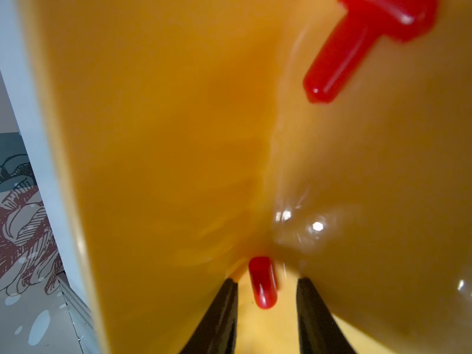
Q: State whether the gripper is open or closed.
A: Open, with a gap between fingers
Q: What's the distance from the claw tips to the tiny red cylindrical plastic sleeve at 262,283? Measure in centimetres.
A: 0.5 cm.
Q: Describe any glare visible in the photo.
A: Small bright white reflections show on the glossy yellow-orange surface.
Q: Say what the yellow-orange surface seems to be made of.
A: It seems to be made of smooth, glossy plastic.
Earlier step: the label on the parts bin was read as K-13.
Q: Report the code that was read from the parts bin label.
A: The parts bin label was read as K-13.
